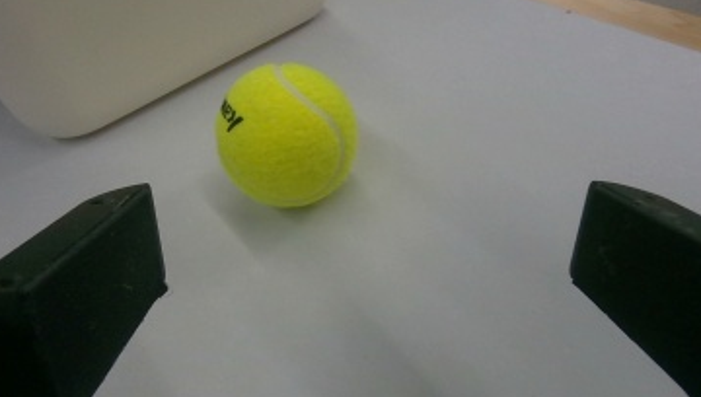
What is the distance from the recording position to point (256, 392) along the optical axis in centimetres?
15.7

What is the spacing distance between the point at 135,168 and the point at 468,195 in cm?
18.8

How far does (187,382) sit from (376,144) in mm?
156

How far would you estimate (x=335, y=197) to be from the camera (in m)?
0.221

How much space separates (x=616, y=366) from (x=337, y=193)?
0.459 feet

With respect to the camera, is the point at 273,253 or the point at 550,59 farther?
the point at 550,59

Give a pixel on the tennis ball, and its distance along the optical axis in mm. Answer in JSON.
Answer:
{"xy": [289, 133], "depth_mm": 172}

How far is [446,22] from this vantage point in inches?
13.41

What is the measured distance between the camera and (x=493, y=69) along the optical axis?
0.962 ft

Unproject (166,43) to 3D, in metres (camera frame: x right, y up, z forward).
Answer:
(-0.113, 0.095, 0.256)

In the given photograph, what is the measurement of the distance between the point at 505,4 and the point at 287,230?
280mm

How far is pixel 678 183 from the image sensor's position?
0.707 ft

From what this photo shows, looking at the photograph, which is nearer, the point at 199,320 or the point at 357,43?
the point at 199,320

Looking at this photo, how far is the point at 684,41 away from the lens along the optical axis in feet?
1.102

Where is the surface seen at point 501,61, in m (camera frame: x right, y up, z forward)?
(0.105, 0.096, 0.300)

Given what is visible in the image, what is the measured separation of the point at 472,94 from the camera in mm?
275

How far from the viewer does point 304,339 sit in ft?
0.559

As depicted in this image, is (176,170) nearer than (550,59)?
Yes
